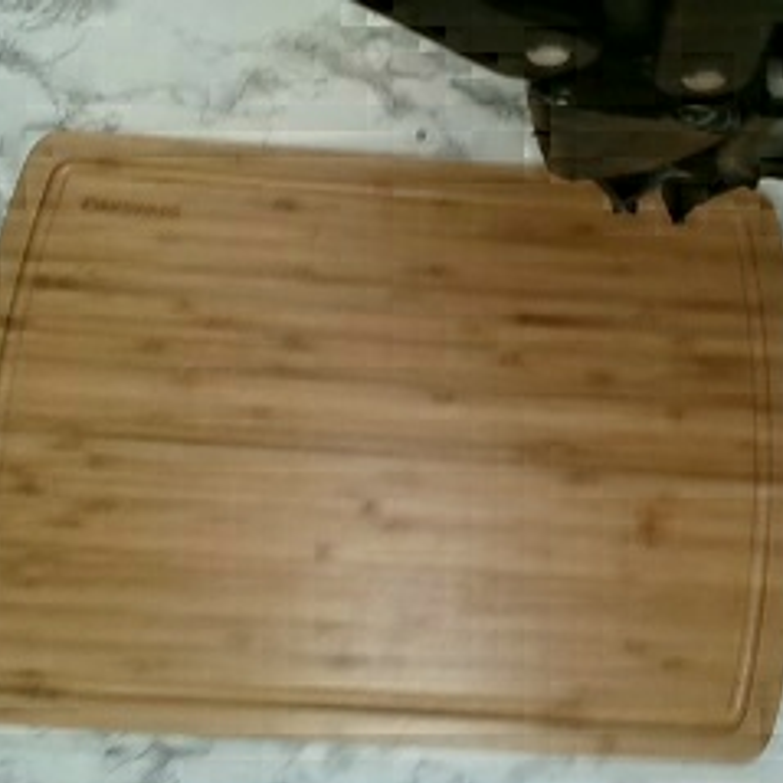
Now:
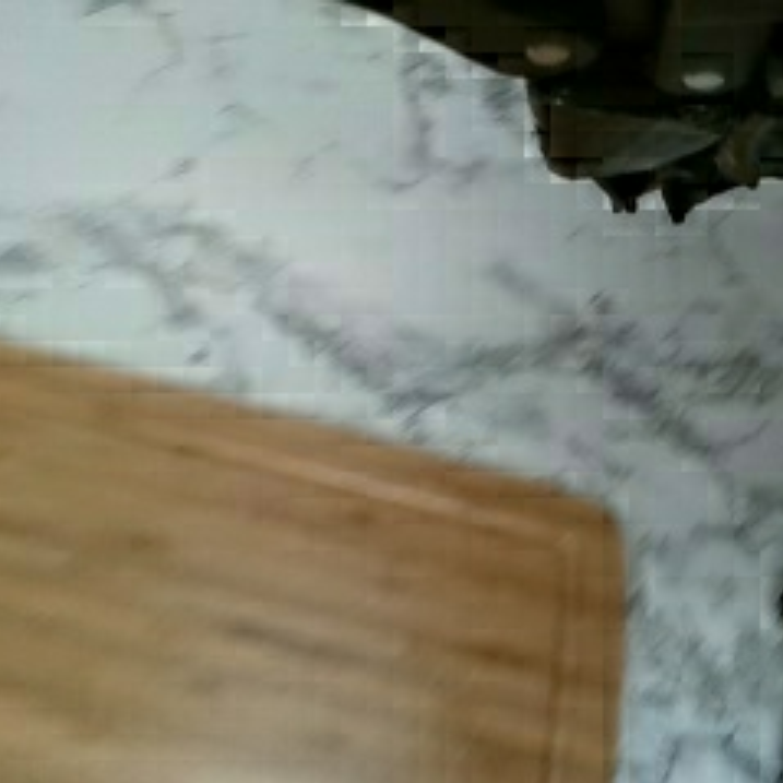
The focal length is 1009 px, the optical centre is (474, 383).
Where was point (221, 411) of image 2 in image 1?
[462, 169]
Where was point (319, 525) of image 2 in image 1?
[556, 238]
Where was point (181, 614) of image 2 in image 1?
[479, 315]
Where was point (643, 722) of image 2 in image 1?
out of view
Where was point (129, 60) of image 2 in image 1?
out of view
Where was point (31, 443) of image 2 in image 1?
[334, 218]
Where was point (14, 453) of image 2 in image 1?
[325, 227]
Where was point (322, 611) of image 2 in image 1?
[575, 296]
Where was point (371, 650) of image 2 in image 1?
[616, 315]
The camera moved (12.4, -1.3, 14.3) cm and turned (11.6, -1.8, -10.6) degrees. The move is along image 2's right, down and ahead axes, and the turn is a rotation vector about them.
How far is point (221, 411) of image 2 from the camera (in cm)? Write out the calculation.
Same point in image 1: (462, 169)
Lens distortion: small
Without the rotation = (462, 169) rotated by (-11.6, 1.8, 10.6) degrees = (514, 380)
Shift in x = 514 - 221 = 293 px
Pixels from centre = 514 - 474 = 40 px
Depth = (focal length * move right - pixels from centre * move ahead) / shift = (1009 * 12.4 - 40 * 14.3) / 293 = (12511.6 - 572) / 293 = 11939.6 / 293 = 40.7 cm
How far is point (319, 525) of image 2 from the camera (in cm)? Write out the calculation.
Same point in image 1: (556, 238)
Lens distortion: small
Without the rotation = (556, 238) rotated by (-11.6, 1.8, 10.6) degrees = (594, 462)
Shift in x = 594 - 319 = 275 px
Pixels from centre = 594 - 474 = 120 px
Depth = (focal length * move right - pixels from centre * move ahead) / shift = (1009 * 12.4 - 120 * 14.3) / 275 = (12511.6 - 1716) / 275 = 10795.6 / 275 = 39.3 cm
